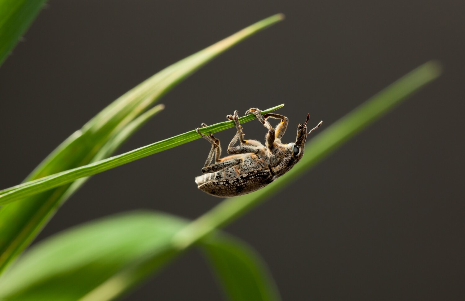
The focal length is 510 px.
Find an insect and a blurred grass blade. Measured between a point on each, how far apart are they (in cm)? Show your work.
Insect: pixel (251, 158), depth ~ 6.1 cm
Blurred grass blade: pixel (315, 150), depth ~ 5.6 cm
Difference across the image ~ 0.7 cm
Depth difference = 6.1 - 5.6 = 0.5 cm
Total distance = sqrt(difference across the image**2 + depth difference**2) = sqrt(0.7**2 + 0.5**2) = 0.9 cm
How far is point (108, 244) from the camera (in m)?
0.058
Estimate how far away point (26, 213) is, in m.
0.040
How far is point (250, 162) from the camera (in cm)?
6.0
